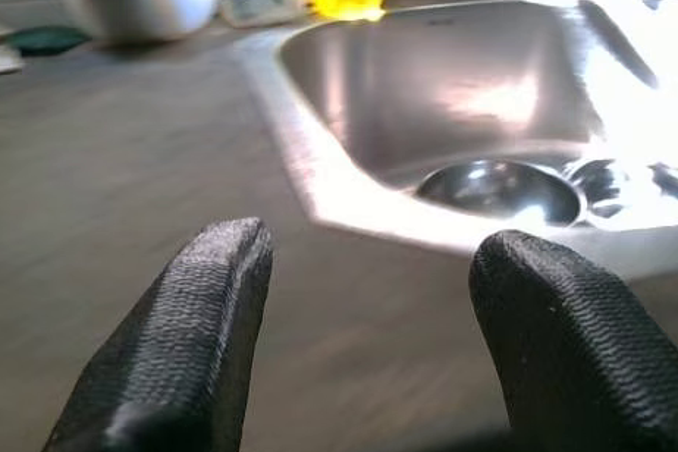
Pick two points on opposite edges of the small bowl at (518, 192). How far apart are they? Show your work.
Actual size: about 14.2 cm
Edges: (431, 174), (582, 206)
Size in the image = sqrt((582 - 431)^2 + (206 - 174)^2) = 154 px
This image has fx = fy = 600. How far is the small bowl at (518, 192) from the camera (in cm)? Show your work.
Depth = focal length * actual size / size in the image = 600 * 14.2 / 154 = 55.3 cm
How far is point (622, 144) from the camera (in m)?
0.660
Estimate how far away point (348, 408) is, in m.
0.146
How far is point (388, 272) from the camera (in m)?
0.198
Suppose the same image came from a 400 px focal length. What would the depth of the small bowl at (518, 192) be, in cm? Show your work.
Depth = focal length * actual size / size in the image = 400 * 14.2 / 154 = 36.9 cm
